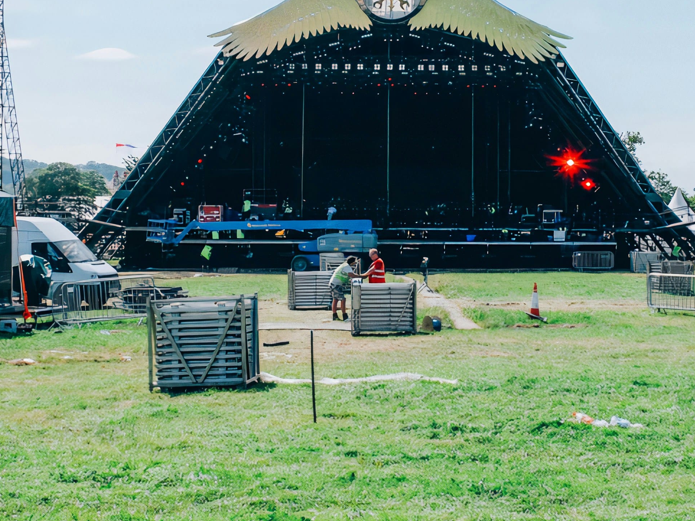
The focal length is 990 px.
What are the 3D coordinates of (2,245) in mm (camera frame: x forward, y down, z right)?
(20603, -344, -7058)

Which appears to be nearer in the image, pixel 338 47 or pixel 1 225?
pixel 1 225

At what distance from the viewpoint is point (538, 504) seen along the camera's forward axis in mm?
6984

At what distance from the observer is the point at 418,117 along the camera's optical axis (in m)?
55.3

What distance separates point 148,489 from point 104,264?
19.0 metres

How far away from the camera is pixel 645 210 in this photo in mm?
47019

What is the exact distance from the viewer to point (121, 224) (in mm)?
46771

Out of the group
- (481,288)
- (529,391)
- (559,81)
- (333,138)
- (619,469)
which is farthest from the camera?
(333,138)

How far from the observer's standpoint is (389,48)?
46.6 m

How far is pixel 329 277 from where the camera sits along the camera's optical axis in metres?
24.0

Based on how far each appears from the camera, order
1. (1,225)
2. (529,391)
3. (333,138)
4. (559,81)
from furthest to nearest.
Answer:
(333,138) → (559,81) → (1,225) → (529,391)

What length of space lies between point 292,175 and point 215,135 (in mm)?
7224

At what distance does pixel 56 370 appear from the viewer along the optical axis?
14007mm

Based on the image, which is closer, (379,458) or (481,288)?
(379,458)

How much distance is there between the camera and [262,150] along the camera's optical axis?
170 feet

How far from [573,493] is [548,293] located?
72.5 ft

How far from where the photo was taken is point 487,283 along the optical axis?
33518mm

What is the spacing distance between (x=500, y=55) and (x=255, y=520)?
4160cm

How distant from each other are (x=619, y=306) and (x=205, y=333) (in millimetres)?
14471

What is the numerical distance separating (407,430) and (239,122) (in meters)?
45.0

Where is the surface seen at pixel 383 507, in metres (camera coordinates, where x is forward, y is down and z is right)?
(6.90, 1.67, 0.25)

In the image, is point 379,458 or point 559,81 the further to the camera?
point 559,81

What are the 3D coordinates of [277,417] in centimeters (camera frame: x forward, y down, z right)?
(1005, 156, -69)
